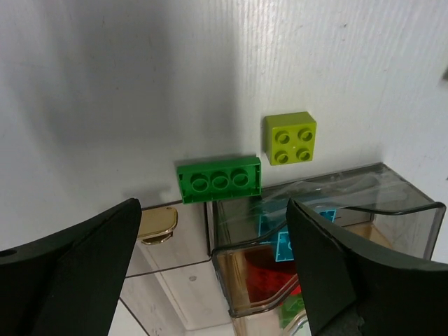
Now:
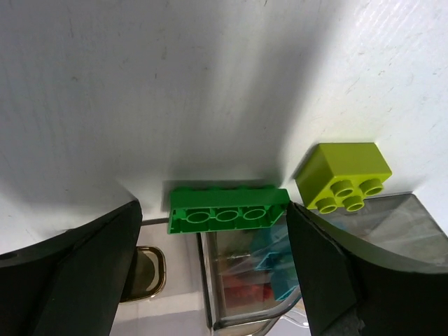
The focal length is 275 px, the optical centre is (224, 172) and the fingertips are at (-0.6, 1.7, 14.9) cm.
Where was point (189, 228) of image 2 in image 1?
[197, 197]
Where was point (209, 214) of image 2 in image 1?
[207, 181]
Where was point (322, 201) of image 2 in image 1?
[277, 154]
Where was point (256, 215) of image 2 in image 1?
[243, 182]
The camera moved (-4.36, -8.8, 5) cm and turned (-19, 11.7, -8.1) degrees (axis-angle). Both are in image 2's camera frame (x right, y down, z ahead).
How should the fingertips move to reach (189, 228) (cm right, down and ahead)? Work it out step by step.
In image 1: (197, 197)
Lens distortion: small
Corrected for the turn = (197, 197) rotated by (19, -11.7, 8.1) degrees = (140, 95)
Disparity in y = 95 - 228 = -133 px
Pixels from centre = 95 - 172 = -77 px
Depth = (focal length * move down - pixels from centre * move ahead) / disparity = (275 * (-8.8) - (-77) * 5) / (-133) = (-2420 - (-385)) / (-133) = -2035 / (-133) = 15.3 cm
Right of the camera = (x - centre x) * depth / focal length = (189 - 224) * 15.3 / 275 = -1.9 cm
Down from the camera = (y - centre y) * depth / focal length = (228 - 172) * 15.3 / 275 = 3.1 cm
Offset = (right, down, depth) - fingertips = (-1.9, 3.1, 15.3) - (-0.6, 1.7, 14.9) = (-1.3, 1.4, 0.4) cm
Between the fingers? maybe
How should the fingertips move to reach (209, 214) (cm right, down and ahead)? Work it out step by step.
In image 1: (207, 181)
Lens distortion: small
Corrected for the turn = (207, 181) rotated by (19, -11.7, 8.1) degrees = (152, 79)
Disparity in y = 79 - 214 = -135 px
Pixels from centre = 79 - 172 = -93 px
Depth = (focal length * move down - pixels from centre * move ahead) / disparity = (275 * (-8.8) - (-93) * 5) / (-135) = (-2420 - (-465)) / (-135) = -1955 / (-135) = 14.5 cm
Right of the camera = (x - centre x) * depth / focal length = (209 - 224) * 14.5 / 275 = -0.8 cm
Down from the camera = (y - centre y) * depth / focal length = (214 - 172) * 14.5 / 275 = 2.2 cm
Offset = (right, down, depth) - fingertips = (-0.8, 2.2, 14.5) - (-0.6, 1.7, 14.9) = (-0.2, 0.5, -0.4) cm
Between the fingers? yes
